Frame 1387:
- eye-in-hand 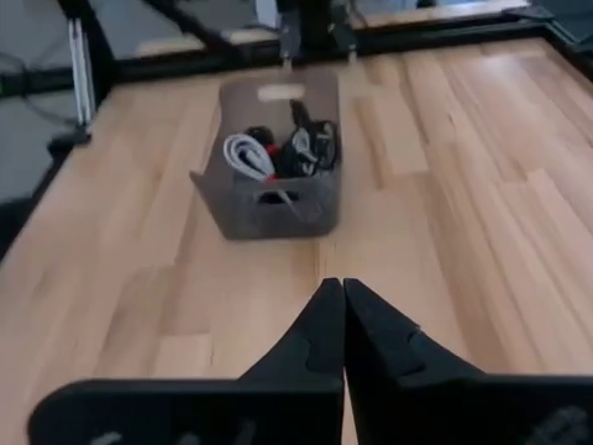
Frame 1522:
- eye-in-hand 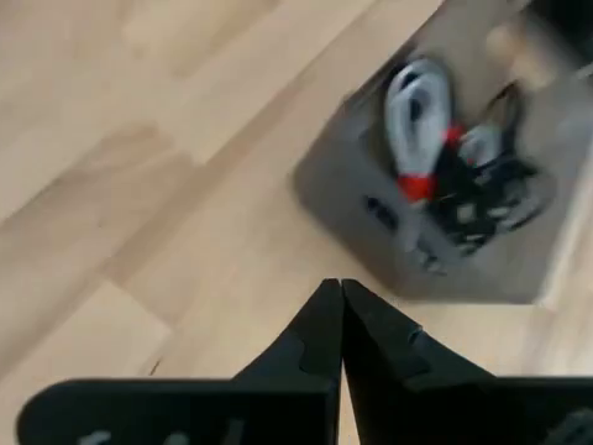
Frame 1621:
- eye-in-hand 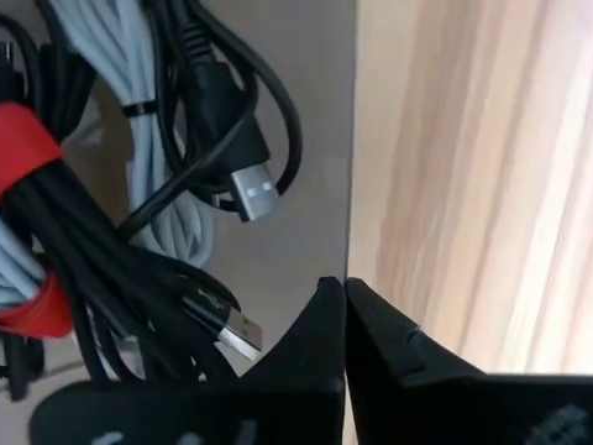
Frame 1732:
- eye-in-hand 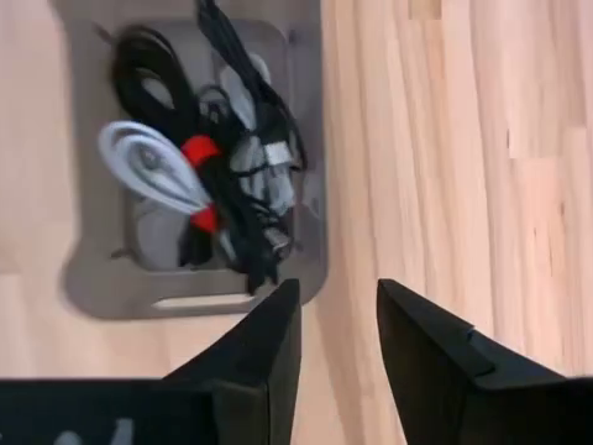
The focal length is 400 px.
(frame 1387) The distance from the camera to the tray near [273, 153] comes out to 42.1cm.
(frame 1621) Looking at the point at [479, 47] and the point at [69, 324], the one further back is the point at [479, 47].
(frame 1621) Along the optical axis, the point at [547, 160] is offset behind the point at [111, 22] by 5.1cm.
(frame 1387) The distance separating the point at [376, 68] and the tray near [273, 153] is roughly 30.8cm.
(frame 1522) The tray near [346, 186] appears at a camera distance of 21.1cm.
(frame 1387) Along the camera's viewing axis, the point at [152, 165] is 51.7cm out.
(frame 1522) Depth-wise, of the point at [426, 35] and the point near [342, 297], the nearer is the point near [342, 297].
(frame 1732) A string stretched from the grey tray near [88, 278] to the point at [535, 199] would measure 34.1cm.
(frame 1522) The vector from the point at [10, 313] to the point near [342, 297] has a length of 16.2cm.
